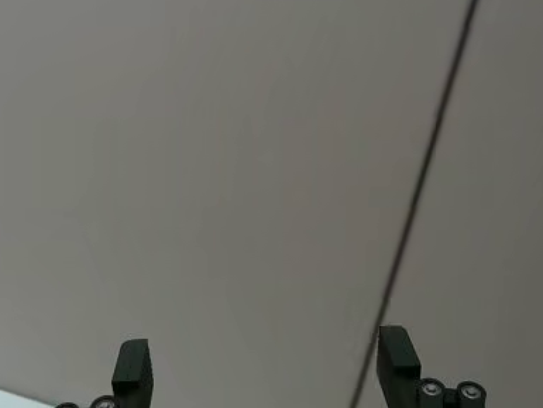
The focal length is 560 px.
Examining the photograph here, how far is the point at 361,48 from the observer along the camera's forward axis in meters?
0.321

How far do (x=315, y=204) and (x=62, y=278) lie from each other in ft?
0.680

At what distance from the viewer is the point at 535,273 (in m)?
0.353

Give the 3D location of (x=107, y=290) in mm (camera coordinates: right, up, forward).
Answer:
(-125, -66, 421)

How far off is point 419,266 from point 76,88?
255mm

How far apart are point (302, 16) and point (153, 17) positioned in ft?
0.303

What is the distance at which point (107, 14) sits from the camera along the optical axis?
34.0 centimetres

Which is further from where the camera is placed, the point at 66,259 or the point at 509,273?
the point at 66,259

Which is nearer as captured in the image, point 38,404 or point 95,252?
point 95,252

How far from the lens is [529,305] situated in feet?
1.188

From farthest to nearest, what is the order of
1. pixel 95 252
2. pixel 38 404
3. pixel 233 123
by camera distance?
pixel 38 404, pixel 95 252, pixel 233 123

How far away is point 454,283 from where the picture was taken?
0.367m

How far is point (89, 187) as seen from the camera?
0.390m

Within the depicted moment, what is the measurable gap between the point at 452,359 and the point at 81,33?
0.330m

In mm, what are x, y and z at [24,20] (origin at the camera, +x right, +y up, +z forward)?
(-161, 120, 351)

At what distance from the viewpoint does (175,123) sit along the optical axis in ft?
1.181

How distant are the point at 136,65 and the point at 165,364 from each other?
0.232 metres

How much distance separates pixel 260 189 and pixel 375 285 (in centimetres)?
10.2

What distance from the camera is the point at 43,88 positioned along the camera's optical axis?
1.205ft

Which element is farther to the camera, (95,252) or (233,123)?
(95,252)

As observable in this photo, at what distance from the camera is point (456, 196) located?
34.5cm

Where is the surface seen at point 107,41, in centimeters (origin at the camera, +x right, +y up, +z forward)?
(-10.4, 10.3, 34.6)

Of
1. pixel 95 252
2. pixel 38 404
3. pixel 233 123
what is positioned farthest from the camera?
pixel 38 404
